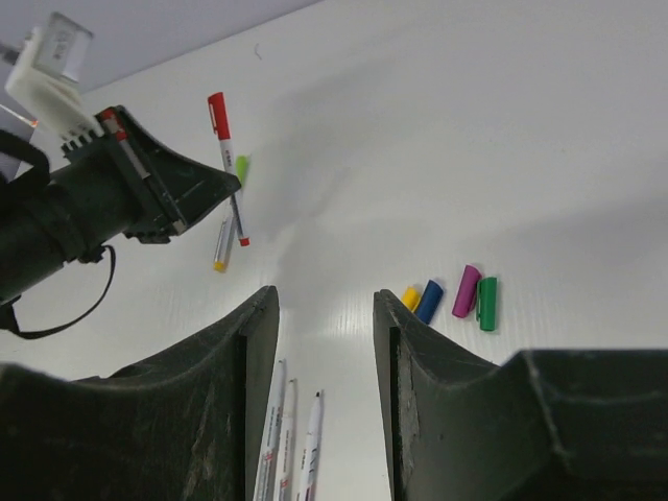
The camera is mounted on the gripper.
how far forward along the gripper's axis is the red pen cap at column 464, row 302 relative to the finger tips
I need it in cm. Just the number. 8.9
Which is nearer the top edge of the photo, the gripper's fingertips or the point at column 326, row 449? the gripper's fingertips
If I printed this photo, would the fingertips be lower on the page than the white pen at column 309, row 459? no
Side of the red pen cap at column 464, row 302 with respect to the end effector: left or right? right
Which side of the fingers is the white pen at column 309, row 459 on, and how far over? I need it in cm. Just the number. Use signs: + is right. -2.2
